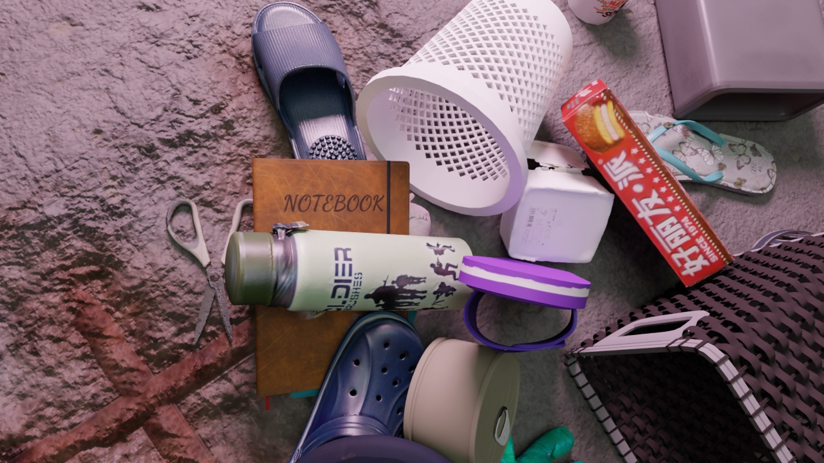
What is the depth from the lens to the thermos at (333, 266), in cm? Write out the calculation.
Opposite edges: (225, 270), (460, 270)
True size across the view ≈ 22.4 cm
Apparent size = 460 - 225 = 235 px
Focal length ≈ 590 px
Distance from the camera = focal length * true size / apparent size = 590 * 22.4 / 235 = 56.2 cm
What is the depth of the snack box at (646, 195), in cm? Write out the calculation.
Opposite edges: (577, 92), (711, 275)
True size across the view ≈ 25.8 cm
Apparent size = sqrt((711 - 577)^2 + (275 - 92)^2) = 227 px
Distance from the camera = focal length * true size / apparent size = 590 * 25.8 / 227 = 67.1 cm
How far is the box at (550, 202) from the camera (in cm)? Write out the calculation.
Opposite edges: (571, 147), (523, 260)
True size across the view ≈ 14.6 cm
Apparent size = sqrt((571 - 523)^2 + (260 - 147)^2) = 123 px
Distance from the camera = focal length * true size / apparent size = 590 * 14.6 / 123 = 70.0 cm
